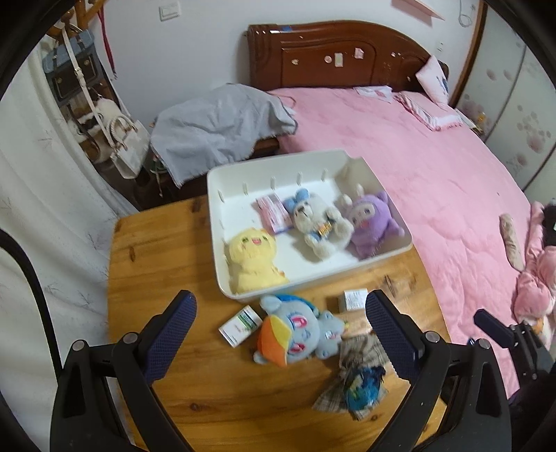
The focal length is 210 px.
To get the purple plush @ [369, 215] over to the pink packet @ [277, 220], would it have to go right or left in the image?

Left.

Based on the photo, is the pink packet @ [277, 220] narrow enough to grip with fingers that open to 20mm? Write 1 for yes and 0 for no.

0

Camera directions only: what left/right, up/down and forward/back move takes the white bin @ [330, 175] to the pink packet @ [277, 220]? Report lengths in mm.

123mm to the left, 110mm down, 74mm back.

